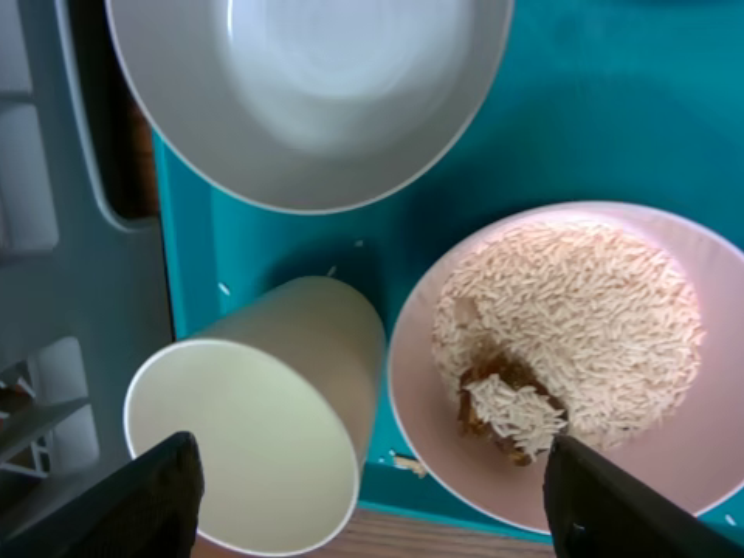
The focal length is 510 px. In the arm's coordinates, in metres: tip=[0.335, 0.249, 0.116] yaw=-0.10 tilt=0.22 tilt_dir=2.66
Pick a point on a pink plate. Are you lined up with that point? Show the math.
Pink plate: at (701, 456)
Going straight down, the gripper lands at: (420, 305)
Offset right in the image ≈ 0.095 m
Offset up in the image ≈ -0.049 m
Image right, in the arm's axes = (cos(yaw), sin(yaw)) = (cos(-0.10), sin(-0.10)) = (0.995, -0.100)
Image up, in the arm's axes = (-sin(yaw), cos(yaw)) = (0.100, 0.995)
Move = offset right * image right + offset up * image up = 0.095 * (0.995, -0.100) + (-0.049) * (0.100, 0.995) = (0.090, -0.058) m
New position = tip + move = (0.335, 0.249) + (0.090, -0.058) = (0.425, 0.191) m
Length of the move = sqrt(0.090^2 + (-0.058)^2) = 0.107 m
Lined up (within 0.02 m)? 0.107 >= 0.02, so no
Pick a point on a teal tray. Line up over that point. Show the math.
Teal tray: at (662, 106)
Going straight down, the gripper lands at: (420, 305)
Offset right in the image ≈ 0.074 m
Offset up in the image ≈ 0.062 m
Image right, in the arm's axes = (cos(yaw), sin(yaw)) = (cos(-0.10), sin(-0.10)) = (0.995, -0.100)
Image up, in the arm's axes = (-sin(yaw), cos(yaw)) = (0.100, 0.995)
Move = offset right * image right + offset up * image up = 0.074 * (0.995, -0.100) + 0.062 * (0.100, 0.995) = (0.080, 0.054) m
New position = tip + move = (0.335, 0.249) + (0.080, 0.054) = (0.415, 0.303) m
Length of the move = sqrt(0.080^2 + 0.054^2) = 0.097 m
Lined up to begin with (within 0.02 m)? 0.097 >= 0.02, so no
